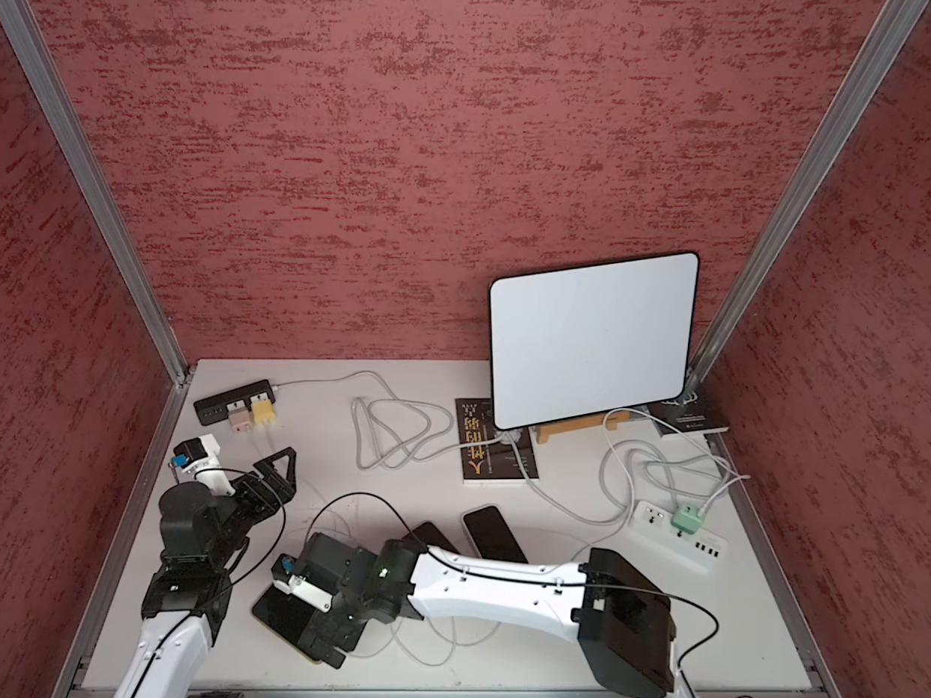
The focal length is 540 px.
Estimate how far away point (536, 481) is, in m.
1.038
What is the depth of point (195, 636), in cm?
55.2
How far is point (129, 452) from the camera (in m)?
1.064
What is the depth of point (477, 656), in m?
0.848
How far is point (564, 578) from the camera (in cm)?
50.4
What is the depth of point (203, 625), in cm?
56.6
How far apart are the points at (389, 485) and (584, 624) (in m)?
0.611
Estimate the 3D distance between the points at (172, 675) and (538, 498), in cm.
69.8
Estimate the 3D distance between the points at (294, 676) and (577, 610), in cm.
54.0
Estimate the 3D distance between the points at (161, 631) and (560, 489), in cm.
73.6
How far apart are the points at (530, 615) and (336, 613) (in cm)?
29.8
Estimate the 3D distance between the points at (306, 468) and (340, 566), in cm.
45.3
